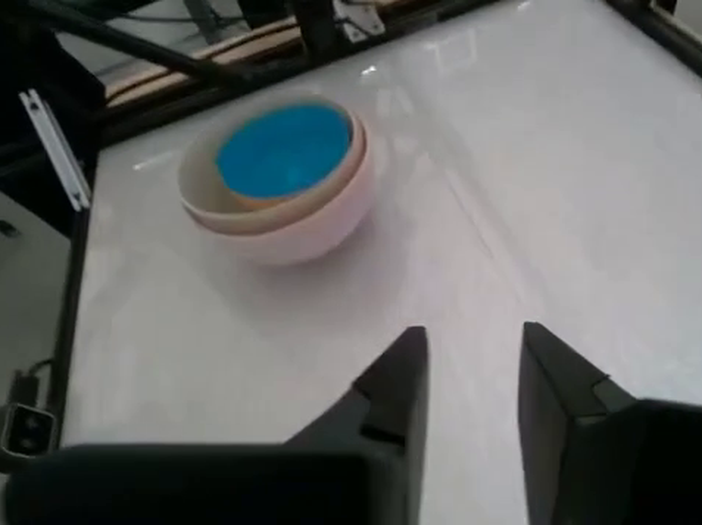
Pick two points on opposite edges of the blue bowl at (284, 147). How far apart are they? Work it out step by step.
True size ≈ 13.7 cm
Opposite edges: (223, 181), (348, 119)
Apparent size = √((348 − 223)² + (181 − 119)²) = 140 px
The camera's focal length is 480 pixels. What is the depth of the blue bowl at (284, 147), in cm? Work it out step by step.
Distance = focal length × true size ÷ apparent size = 480 × 13.7 ÷ 140 = 47.0 cm
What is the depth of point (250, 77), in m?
0.678
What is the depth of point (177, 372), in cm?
46.2
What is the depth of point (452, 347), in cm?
41.5
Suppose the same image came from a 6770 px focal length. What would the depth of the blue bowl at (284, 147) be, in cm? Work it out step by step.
Distance = focal length × true size ÷ apparent size = 6770 × 13.7 ÷ 140 = 662.5 cm
